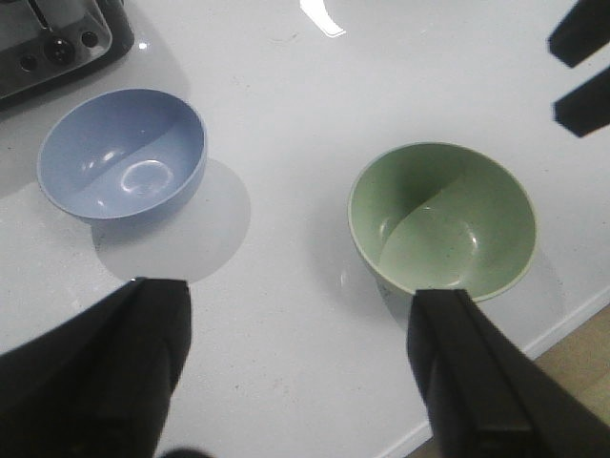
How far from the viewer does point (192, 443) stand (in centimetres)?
31.5

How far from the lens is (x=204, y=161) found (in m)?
0.379

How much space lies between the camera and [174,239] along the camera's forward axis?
39.7cm

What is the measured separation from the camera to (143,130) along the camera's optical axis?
43.2 centimetres

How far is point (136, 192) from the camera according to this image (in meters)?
0.424

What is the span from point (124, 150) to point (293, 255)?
188 millimetres

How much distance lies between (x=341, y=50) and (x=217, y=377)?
1.178 ft

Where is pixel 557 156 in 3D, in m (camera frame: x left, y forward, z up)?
(-0.229, 0.430, 0.046)

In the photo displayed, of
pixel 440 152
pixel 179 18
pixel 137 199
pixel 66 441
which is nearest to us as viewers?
pixel 66 441

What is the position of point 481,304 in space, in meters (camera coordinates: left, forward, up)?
(-0.134, 0.358, -0.074)

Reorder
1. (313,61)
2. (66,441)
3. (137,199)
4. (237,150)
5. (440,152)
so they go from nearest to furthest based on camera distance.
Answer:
(66,441), (440,152), (137,199), (237,150), (313,61)

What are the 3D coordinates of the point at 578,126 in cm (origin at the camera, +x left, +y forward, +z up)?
(-18.2, 31.5, 5.4)

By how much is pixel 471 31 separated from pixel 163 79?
342 mm

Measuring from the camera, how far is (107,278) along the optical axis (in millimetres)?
380

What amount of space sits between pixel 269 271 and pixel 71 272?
162 millimetres

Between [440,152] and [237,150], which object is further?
[237,150]

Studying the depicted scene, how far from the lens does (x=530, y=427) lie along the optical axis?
69 mm

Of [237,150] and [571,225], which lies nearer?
[571,225]

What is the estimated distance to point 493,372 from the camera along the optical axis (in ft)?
0.266

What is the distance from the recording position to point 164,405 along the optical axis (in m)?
0.094

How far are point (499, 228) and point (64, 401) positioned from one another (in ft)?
1.120

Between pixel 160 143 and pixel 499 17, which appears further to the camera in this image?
pixel 499 17

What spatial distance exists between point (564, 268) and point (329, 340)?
0.196 meters
